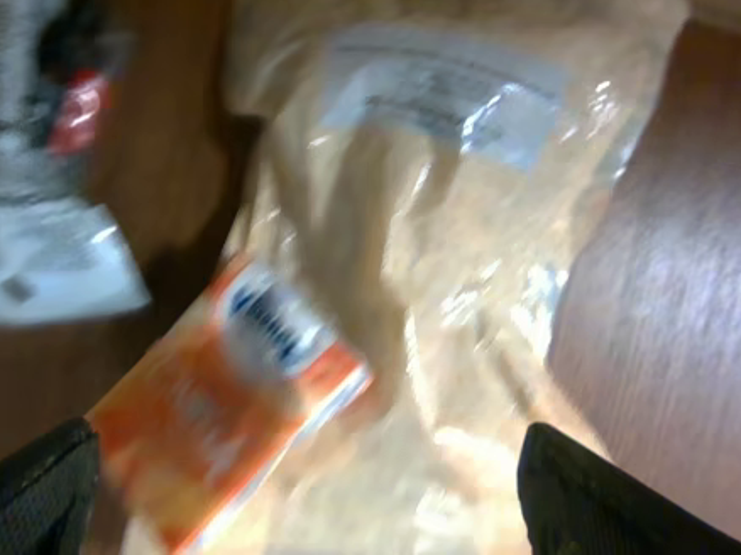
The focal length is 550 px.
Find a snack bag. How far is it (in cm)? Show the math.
Pixel: (234, 388)
Endpoints: (156, 346), (275, 464)
Size in pixels = sqrt((275 - 156)^2 + (464 - 346)^2) = 168 px
Real size: about 4.7 cm
Depth = focal length * real size / size in pixels = 550 * 4.7 / 168 = 15.4 cm
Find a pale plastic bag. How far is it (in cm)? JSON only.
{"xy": [449, 92], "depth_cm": 16.7}
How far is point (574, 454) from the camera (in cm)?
7.8
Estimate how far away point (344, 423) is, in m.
0.182
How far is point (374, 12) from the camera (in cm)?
17.2
